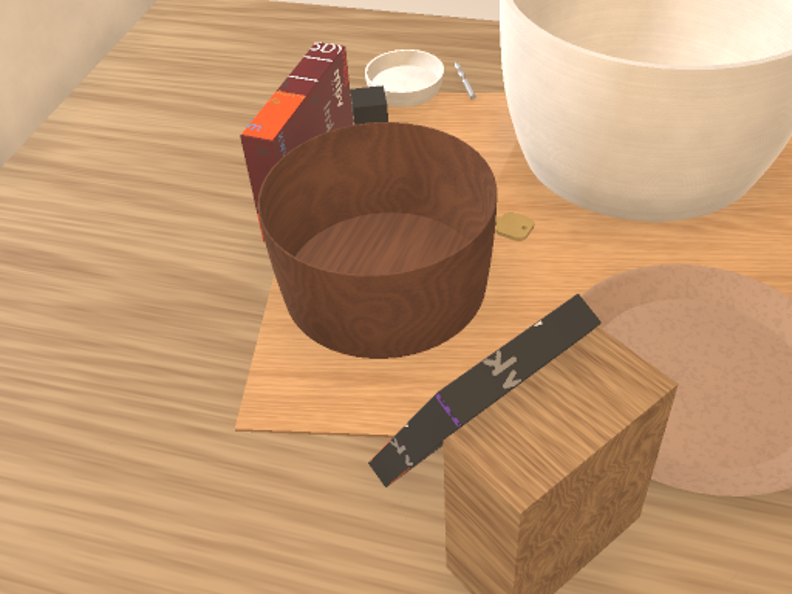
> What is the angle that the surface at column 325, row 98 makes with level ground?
90°
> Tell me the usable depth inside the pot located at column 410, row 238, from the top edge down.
0.08 m
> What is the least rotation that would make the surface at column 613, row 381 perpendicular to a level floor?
90°
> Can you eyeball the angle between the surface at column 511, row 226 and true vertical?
88°
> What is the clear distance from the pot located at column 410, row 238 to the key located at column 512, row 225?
0.02 m
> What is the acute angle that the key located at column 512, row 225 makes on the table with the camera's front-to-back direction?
56°
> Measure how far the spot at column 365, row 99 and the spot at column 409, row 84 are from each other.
0.07 m
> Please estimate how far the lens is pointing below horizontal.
46°
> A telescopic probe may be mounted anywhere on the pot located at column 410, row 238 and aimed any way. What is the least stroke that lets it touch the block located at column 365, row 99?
0.10 m
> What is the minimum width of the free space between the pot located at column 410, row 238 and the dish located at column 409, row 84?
0.13 m
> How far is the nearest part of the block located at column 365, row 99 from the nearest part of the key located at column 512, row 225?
0.12 m
